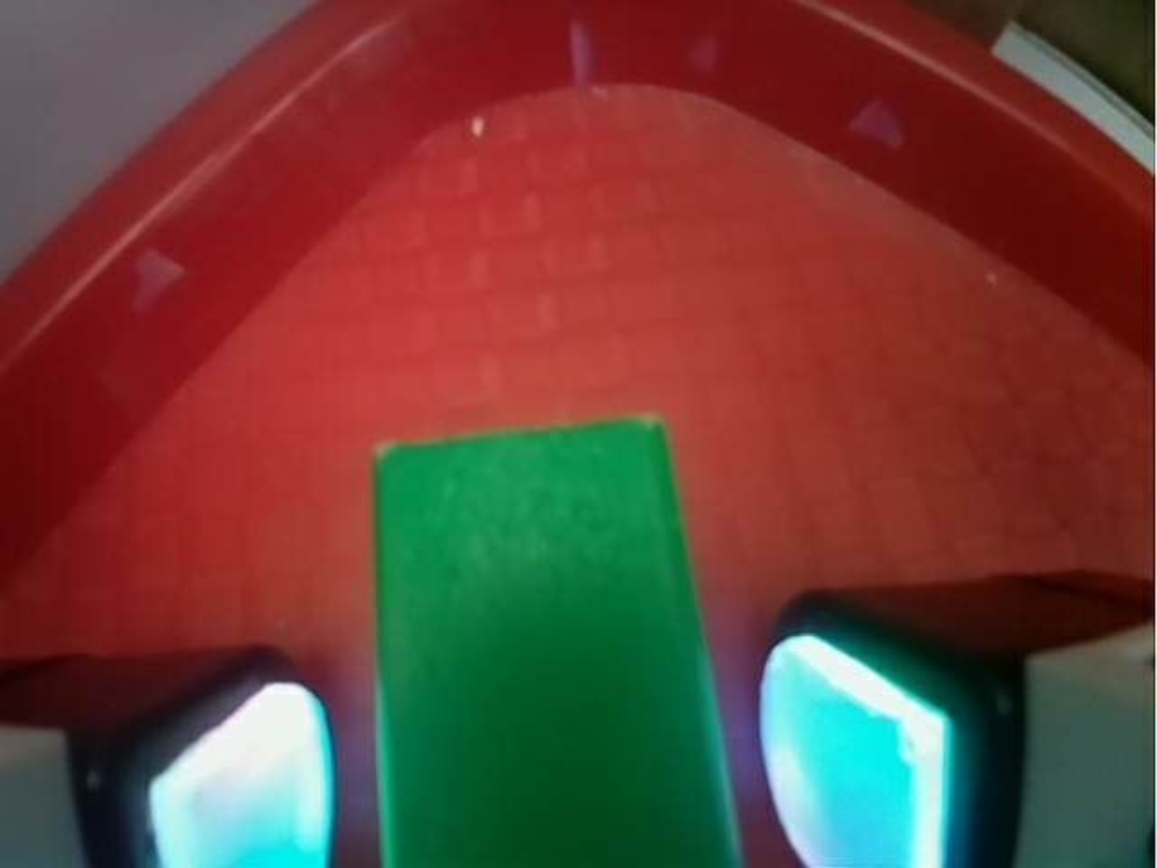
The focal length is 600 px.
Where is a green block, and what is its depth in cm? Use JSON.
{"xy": [548, 718], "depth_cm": 5.1}
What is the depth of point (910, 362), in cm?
8.1
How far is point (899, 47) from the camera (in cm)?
7.6
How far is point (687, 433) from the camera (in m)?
0.079
